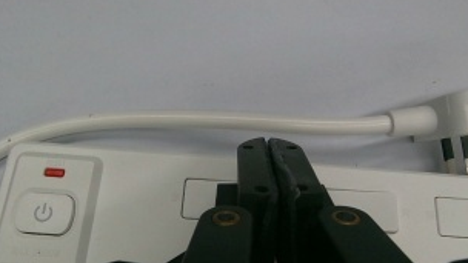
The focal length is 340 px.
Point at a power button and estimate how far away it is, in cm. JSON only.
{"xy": [45, 209], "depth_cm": 10.8}
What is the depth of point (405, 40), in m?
0.17
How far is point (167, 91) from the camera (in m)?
0.15
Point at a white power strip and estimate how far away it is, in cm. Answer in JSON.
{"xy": [117, 206], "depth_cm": 11.1}
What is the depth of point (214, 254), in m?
0.06
